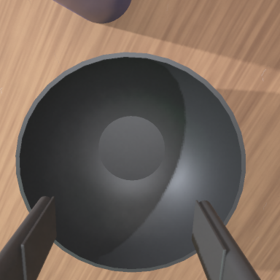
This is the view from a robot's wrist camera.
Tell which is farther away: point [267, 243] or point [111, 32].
point [267, 243]
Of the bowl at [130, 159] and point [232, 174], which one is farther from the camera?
bowl at [130, 159]
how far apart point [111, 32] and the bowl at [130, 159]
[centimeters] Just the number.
12.3
